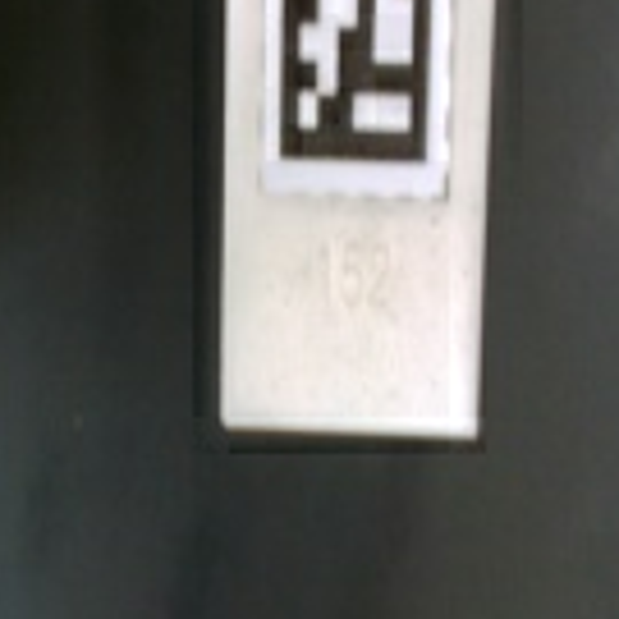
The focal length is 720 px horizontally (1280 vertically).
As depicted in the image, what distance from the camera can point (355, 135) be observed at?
99 mm

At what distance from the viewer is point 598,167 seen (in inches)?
5.42

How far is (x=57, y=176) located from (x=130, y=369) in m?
0.023

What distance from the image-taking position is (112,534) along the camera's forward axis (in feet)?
0.426

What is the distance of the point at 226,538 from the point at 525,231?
0.063 m

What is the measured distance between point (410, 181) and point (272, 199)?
0.019 m

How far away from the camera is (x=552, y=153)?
0.136 m

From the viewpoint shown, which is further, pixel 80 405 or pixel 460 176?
pixel 80 405

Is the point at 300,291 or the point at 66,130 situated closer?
the point at 300,291

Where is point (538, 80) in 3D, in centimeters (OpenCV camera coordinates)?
(4.1, -2.3, 13.6)

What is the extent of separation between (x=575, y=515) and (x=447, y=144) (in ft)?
0.199

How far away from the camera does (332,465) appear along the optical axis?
0.441ft

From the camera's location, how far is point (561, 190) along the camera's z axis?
0.137m

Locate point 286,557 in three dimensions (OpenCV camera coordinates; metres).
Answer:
(-0.004, 0.026, 0.134)

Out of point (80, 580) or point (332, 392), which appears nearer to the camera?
point (332, 392)

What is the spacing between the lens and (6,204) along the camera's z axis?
4.92 inches

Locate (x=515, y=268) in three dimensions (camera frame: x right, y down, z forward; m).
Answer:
(0.037, -0.004, 0.137)

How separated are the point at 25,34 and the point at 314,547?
0.074m

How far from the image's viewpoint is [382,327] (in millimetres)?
101

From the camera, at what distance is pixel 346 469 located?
0.442 ft
